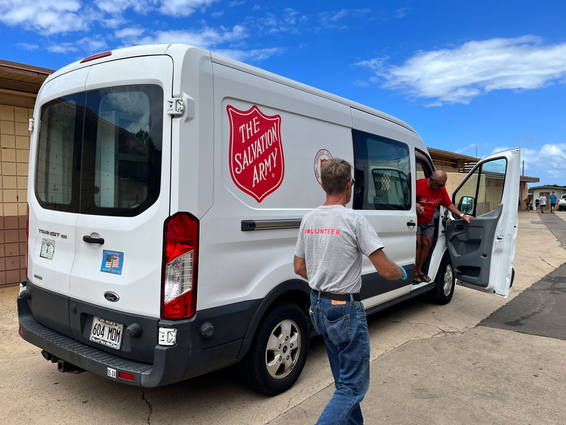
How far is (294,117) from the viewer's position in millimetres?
3526

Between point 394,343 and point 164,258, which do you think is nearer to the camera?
point 164,258

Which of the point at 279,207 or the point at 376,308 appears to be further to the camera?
the point at 376,308

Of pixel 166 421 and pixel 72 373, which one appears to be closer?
pixel 166 421

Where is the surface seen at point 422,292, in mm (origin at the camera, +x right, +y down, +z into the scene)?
(1888, 1076, 5779)

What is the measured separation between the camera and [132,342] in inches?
107

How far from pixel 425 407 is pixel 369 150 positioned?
8.24 feet

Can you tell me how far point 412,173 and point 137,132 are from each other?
3677mm

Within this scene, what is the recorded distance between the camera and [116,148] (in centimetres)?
293

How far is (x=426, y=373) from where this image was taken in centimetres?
392

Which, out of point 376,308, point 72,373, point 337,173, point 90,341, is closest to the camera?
point 337,173

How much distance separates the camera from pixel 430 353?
14.5 ft

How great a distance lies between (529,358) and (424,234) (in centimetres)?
200

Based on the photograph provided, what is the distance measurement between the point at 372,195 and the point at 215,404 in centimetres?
257

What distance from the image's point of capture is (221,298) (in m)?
2.86

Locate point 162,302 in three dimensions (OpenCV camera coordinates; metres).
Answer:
(-0.75, 0.55, 2.63)

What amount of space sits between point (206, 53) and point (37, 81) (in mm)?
4293

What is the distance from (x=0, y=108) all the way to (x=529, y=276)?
1012 cm

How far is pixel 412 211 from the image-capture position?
5352 mm

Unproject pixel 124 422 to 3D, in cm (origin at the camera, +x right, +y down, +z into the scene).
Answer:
(-113, 150, 302)

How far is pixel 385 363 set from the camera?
413 centimetres

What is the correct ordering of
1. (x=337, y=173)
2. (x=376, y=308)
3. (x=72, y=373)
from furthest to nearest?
(x=376, y=308), (x=72, y=373), (x=337, y=173)

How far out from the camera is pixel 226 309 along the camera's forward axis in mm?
2878
